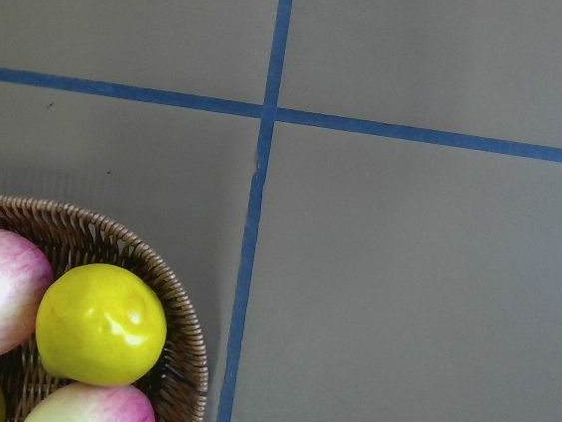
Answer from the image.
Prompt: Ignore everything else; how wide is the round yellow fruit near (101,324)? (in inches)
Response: Roughly 2.9 inches.

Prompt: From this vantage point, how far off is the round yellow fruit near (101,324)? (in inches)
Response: Roughly 10.2 inches.

